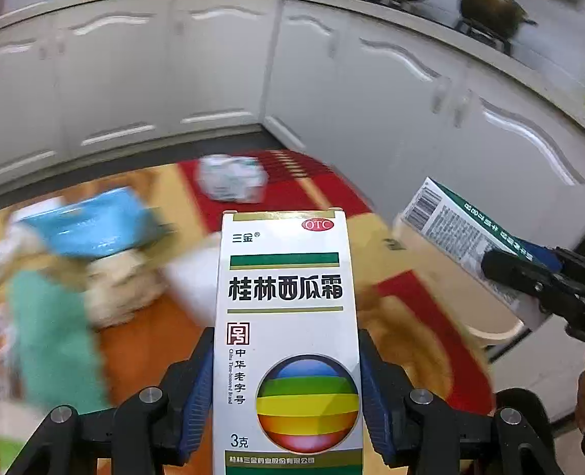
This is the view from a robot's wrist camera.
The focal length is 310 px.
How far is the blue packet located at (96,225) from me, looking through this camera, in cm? 19.8 cm.
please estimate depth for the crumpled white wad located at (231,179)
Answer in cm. 29.9 cm.
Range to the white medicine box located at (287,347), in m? 0.099 m.
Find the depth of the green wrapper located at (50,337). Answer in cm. 14.3 cm.
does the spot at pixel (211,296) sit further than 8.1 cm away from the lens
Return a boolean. True
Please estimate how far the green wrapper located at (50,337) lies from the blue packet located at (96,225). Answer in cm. 8.8 cm.
